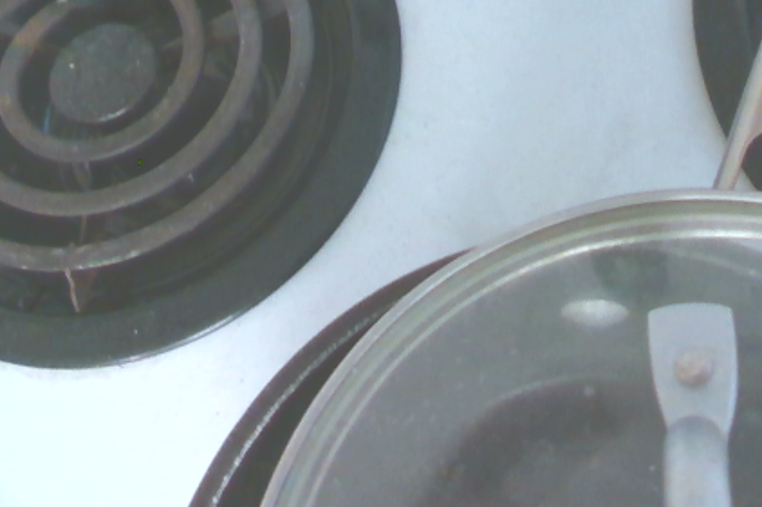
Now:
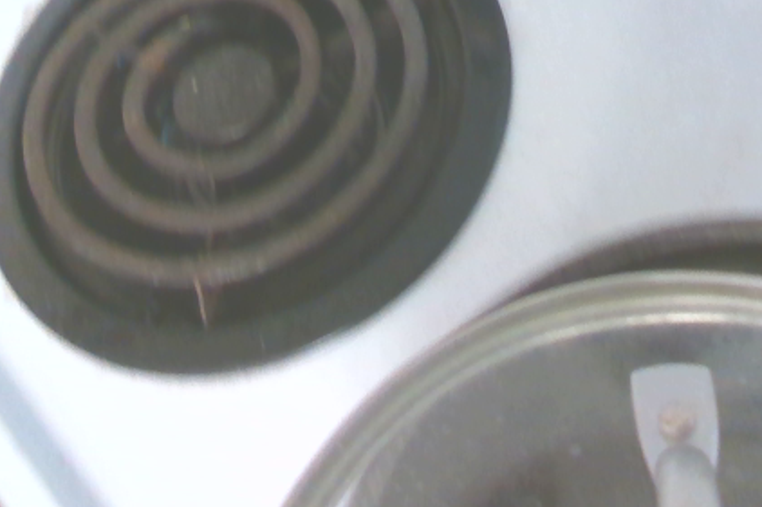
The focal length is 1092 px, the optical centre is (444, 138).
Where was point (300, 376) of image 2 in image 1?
[175, 367]
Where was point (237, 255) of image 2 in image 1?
[111, 243]
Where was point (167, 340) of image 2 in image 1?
[37, 330]
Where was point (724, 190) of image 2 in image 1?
[609, 178]
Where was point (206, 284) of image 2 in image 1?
[78, 270]
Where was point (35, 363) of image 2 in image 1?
out of view
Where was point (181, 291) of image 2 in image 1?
[52, 278]
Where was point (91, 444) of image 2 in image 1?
out of view
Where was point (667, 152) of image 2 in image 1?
[554, 139]
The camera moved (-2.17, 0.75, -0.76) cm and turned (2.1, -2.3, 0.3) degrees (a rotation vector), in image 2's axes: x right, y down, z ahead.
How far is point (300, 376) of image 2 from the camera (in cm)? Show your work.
Match in image 1: (175, 367)
Lens distortion: small
Corrected for the turn = (175, 367) rotated by (-2.1, 2.3, -0.3) degrees = (220, 408)
Shift in x = 220 - 300 = -80 px
Pixels from centre = 220 - 444 = -224 px
Depth = (focal length * move right - pixels from centre * move ahead) / shift = (1092 * (-2.17) - (-224) * (-0.76)) / (-80) = (-2369.64 - 170.24) / (-80) = -2539.88 / (-80) = 31.7 cm
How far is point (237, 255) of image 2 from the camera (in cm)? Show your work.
Match in image 1: (111, 243)
Lens distortion: small
Corrected for the turn = (111, 243) rotated by (-2.1, 2.3, -0.3) degrees = (158, 284)
Shift in x = 158 - 237 = -79 px
Pixels from centre = 158 - 444 = -286 px
Depth = (focal length * move right - pixels from centre * move ahead) / shift = (1092 * (-2.17) - (-286) * (-0.76)) / (-79) = (-2369.64 - 217.36) / (-79) = -2587 / (-79) = 32.7 cm
